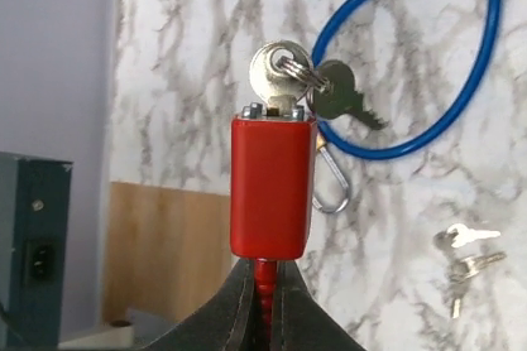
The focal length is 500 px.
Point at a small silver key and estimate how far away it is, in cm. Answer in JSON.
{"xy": [465, 268], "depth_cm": 47.0}
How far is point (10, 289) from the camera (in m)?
0.321
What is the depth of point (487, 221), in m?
0.460
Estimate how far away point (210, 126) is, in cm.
63.1
